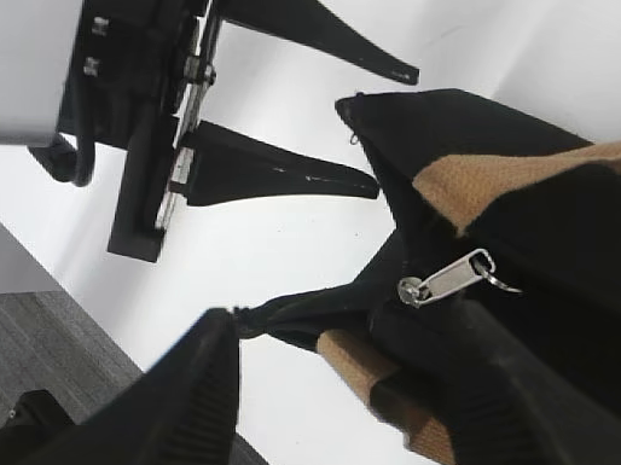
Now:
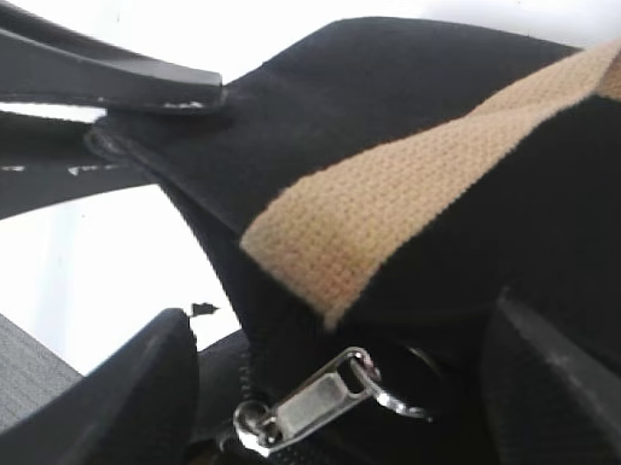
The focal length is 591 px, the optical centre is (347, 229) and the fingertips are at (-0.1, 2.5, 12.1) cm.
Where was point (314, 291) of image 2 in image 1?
[453, 212]
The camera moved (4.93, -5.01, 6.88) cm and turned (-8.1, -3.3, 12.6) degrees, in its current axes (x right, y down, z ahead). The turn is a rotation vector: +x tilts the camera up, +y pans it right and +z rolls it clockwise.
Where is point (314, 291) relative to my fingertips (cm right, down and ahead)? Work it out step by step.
Same point in image 1: (453, 212)
Lens distortion: small
With the camera's turn undone = (453, 212) rotated by (8.1, 3.3, -12.6) degrees = (475, 100)
Disparity in y = 100 − 291 = -191 px
Pixels from centre = 100 − 229 = -129 px
Depth = (focal length × move down − pixels from centre × move ahead) / disparity = (591 × (-5.01) − (-129) × 6.88) / (-191) = (-2960.91 − (-887.52)) / (-191) = -2073.39 / (-191) = 10.9 cm
Right of the camera = (x − centre x) × depth / focal length = (314 − 347) × 10.9 / 591 = -0.6 cm
Down from the camera = (y − centre y) × depth / focal length = (291 − 229) × 10.9 / 591 = 1.1 cm
Offset = (right, down, depth) − fingertips = (-0.6, 1.1, 10.9) − (-0.1, 2.5, 12.1) = (-0.5, -1.4, -1.2) cm
Between the fingers? no
